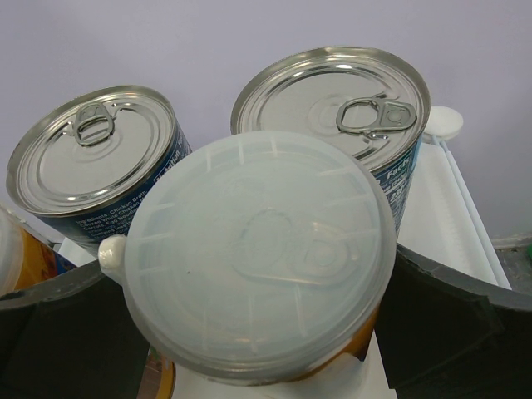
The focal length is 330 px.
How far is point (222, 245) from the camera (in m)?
0.080
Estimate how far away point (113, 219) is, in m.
0.149
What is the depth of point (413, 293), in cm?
9.0
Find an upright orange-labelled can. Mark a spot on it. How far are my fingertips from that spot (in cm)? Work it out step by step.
Where the fingertips would meet: at (261, 237), depth ~ 14.9 cm
Upright orange-labelled can: at (258, 266), depth ~ 7.6 cm
Ahead = object depth - fingertip depth = 7.6 - 14.9 = -7.3 cm
Right of the fingertips ~ 0.0 cm
Down from the fingertips ~ -0.1 cm
Straight-line distance = sqrt(ahead**2 + right**2 + down**2) = sqrt((-7.3)**2 + 0.0**2 + (-0.1)**2) = 7.3 cm
